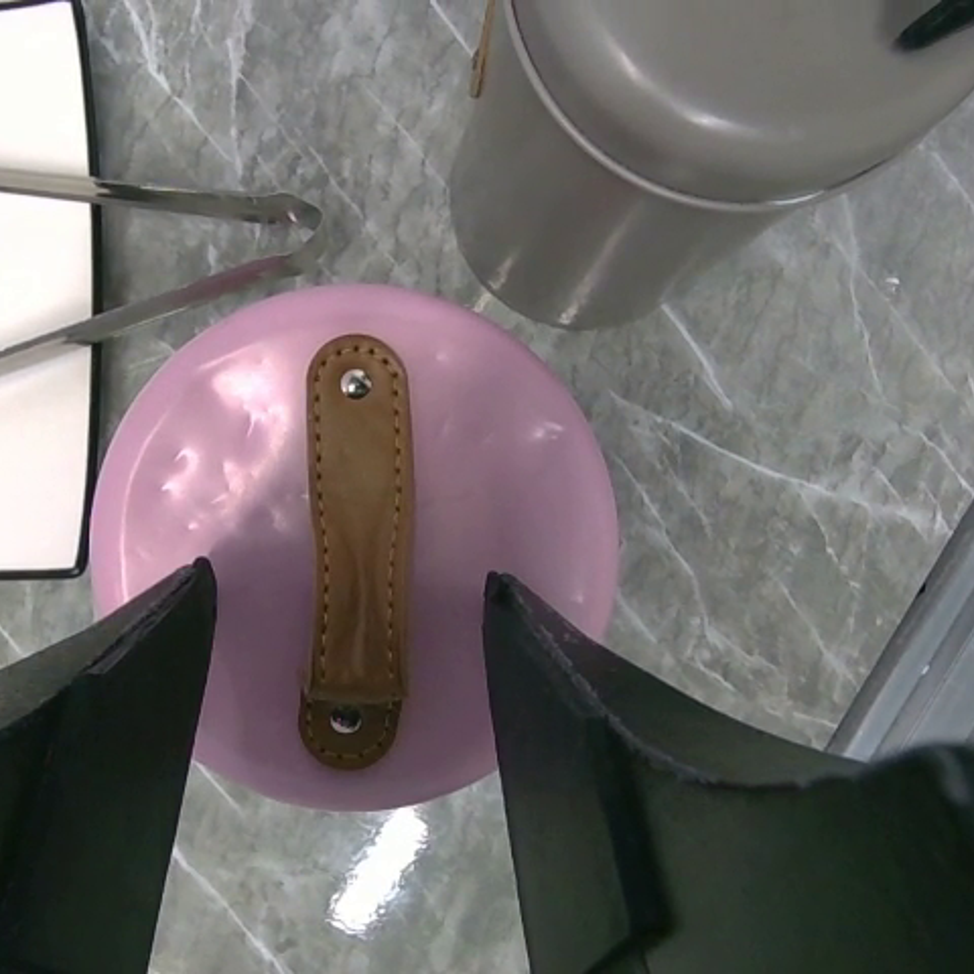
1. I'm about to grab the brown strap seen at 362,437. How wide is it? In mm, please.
Approximately 17 mm.
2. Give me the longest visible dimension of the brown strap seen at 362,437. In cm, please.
It measures roughly 8.1 cm.
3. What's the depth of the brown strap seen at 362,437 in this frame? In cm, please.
The brown strap seen at 362,437 sits about 14.9 cm away.
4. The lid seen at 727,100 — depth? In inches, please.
Looks like 6.1 in.
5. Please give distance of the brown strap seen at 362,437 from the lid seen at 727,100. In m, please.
Roughly 0.099 m.
